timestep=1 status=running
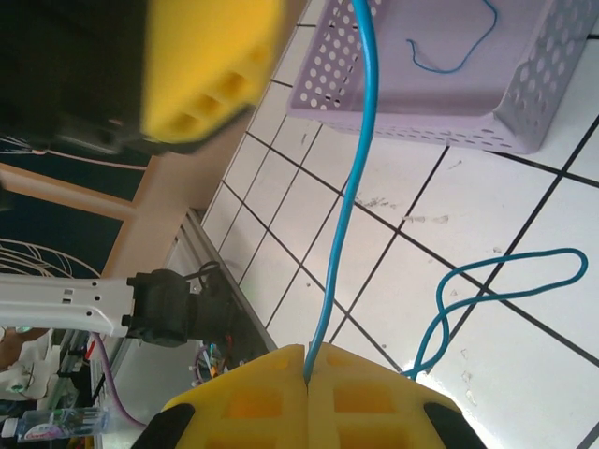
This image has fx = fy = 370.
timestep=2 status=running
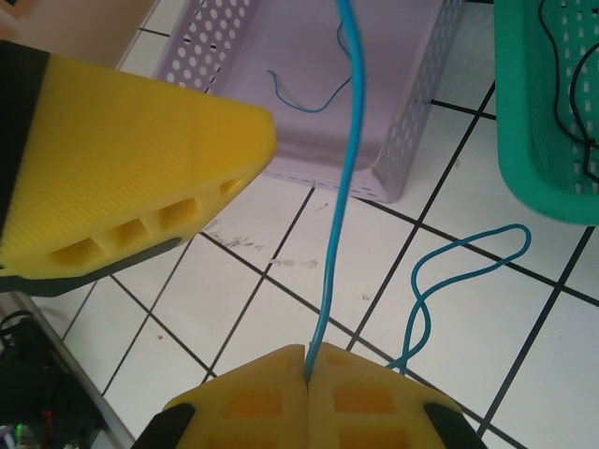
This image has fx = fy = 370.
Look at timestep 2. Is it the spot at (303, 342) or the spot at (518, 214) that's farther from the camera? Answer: spot at (303, 342)
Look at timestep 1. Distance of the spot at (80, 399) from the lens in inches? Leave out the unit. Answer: 48.6
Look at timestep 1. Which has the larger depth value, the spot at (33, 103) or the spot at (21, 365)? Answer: spot at (21, 365)
